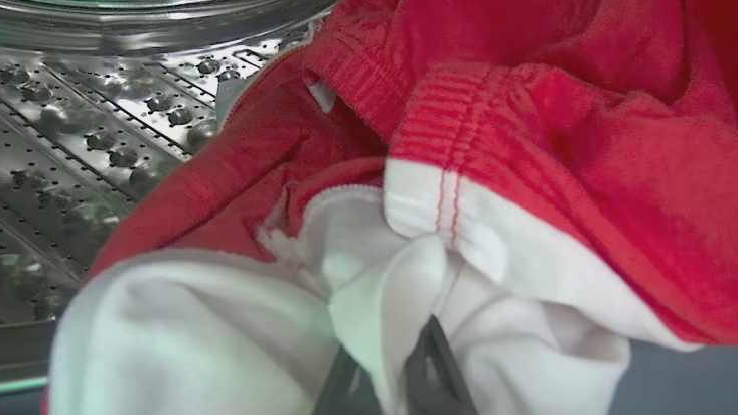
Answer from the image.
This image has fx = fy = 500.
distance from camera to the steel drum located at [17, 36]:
12.2 inches
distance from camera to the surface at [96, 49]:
13.0 inches
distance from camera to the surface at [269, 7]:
13.9 inches
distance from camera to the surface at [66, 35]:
12.7 inches
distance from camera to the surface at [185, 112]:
12.7 inches
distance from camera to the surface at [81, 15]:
12.8 inches
